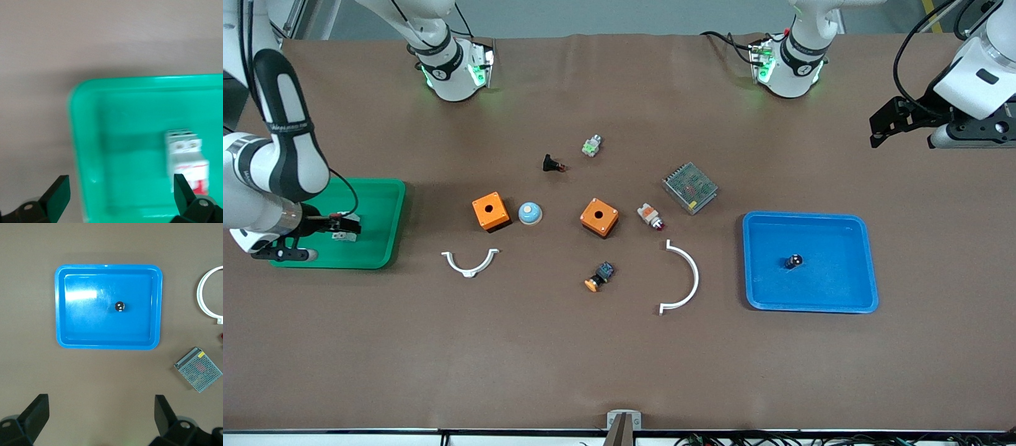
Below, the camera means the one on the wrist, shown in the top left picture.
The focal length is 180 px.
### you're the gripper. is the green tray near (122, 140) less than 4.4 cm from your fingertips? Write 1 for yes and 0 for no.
0

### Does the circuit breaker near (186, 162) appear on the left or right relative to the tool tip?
right

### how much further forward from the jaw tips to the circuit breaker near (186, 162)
3.9 cm or so.

